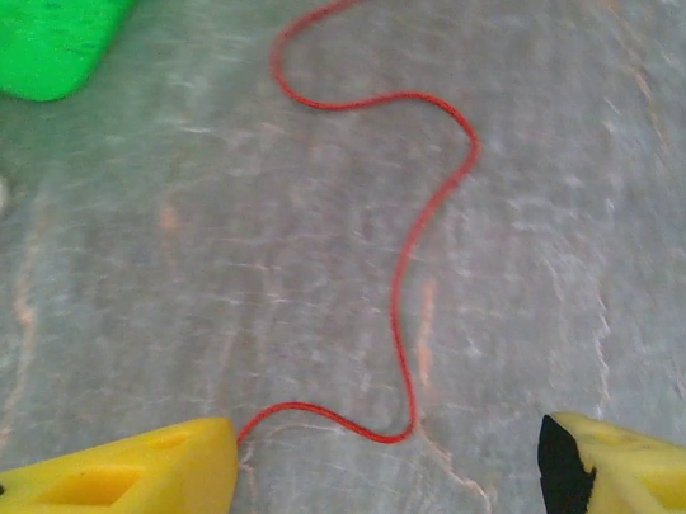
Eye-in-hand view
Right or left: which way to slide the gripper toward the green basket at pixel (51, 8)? left
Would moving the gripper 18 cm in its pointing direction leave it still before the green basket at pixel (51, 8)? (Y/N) Y
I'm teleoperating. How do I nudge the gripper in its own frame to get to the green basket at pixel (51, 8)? left by 19.7 cm, then up by 7.7 cm, then forward by 25.8 cm
